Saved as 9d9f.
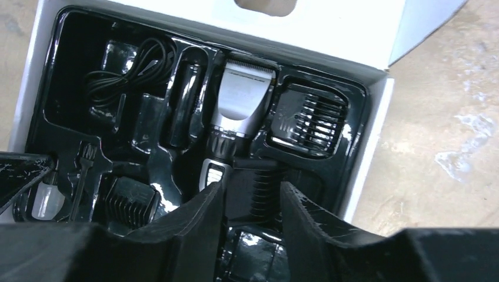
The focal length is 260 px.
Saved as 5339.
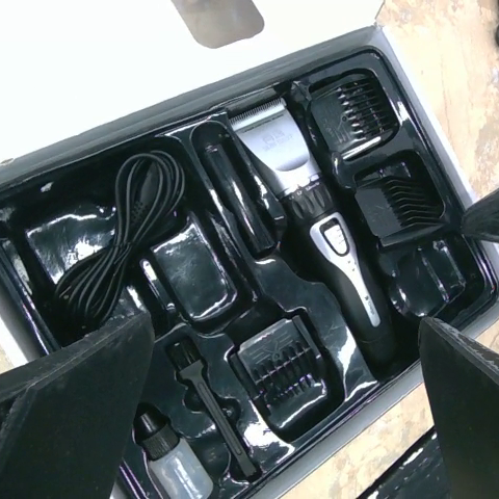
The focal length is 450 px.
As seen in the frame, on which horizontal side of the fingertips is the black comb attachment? Right.
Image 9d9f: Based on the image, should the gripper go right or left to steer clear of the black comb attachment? Right.
